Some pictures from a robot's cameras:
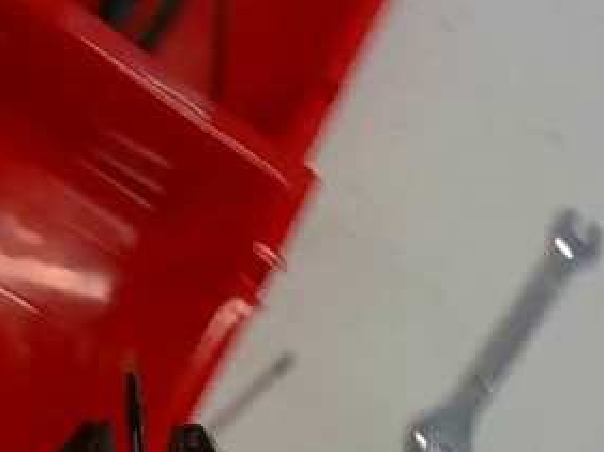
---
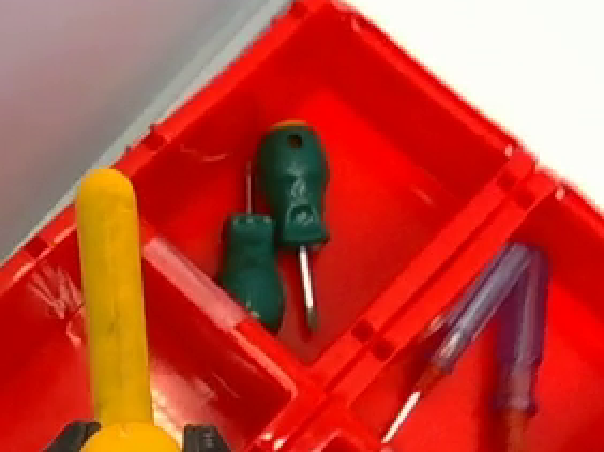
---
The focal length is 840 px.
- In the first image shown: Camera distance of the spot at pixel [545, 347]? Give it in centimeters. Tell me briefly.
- Depth: 39.5 centimeters.
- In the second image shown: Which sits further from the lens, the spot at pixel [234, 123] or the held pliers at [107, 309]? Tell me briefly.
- The spot at pixel [234, 123].
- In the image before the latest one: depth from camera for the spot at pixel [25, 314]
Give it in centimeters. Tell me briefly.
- Approximately 27.6 centimeters.
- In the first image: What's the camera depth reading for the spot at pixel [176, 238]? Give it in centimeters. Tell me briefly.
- The depth is 29.1 centimeters.
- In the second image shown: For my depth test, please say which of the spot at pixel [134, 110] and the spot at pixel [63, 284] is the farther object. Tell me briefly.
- It's the spot at pixel [134, 110].
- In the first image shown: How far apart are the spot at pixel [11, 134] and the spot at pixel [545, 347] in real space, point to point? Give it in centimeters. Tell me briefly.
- Estimated: 25.3 centimeters.
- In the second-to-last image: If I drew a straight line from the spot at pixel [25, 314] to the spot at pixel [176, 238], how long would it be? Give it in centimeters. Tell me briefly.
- Roughly 5.9 centimeters.
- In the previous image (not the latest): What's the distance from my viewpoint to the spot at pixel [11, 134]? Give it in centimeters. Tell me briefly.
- It's about 28.0 centimeters away.
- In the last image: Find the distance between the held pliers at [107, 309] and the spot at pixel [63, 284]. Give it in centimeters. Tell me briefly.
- Somewhere around 21.4 centimeters.
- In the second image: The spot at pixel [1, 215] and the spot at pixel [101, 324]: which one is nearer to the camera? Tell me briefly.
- The spot at pixel [101, 324] sits closer.
